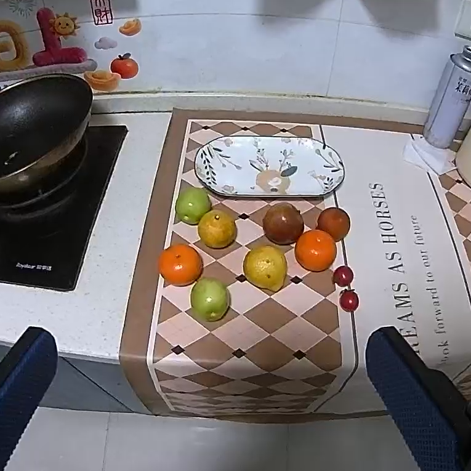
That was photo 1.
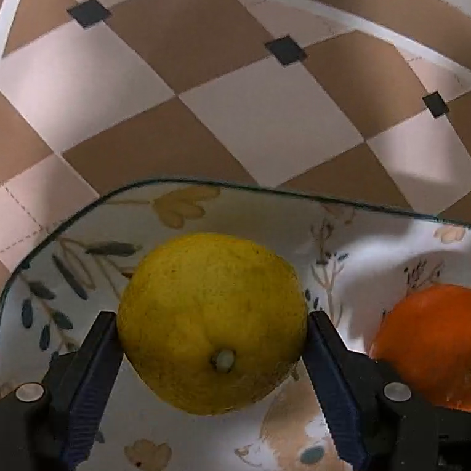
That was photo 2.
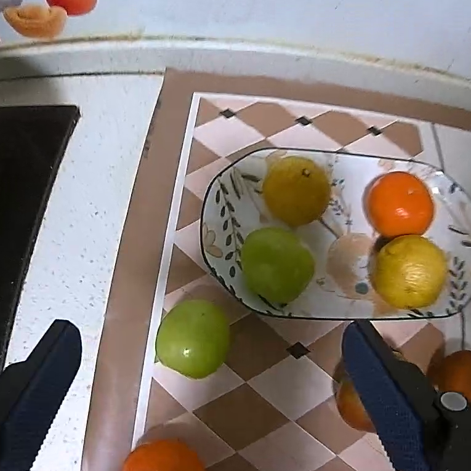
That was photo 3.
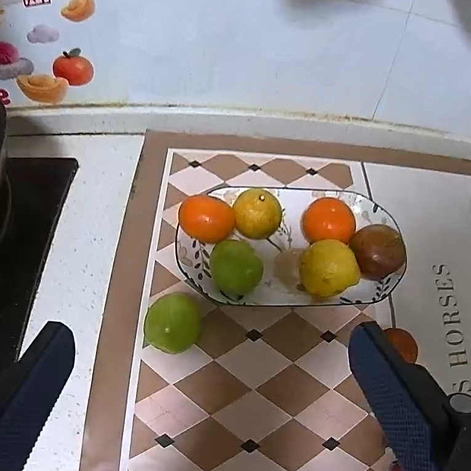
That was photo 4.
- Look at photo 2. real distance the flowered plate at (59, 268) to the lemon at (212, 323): 6.0 cm
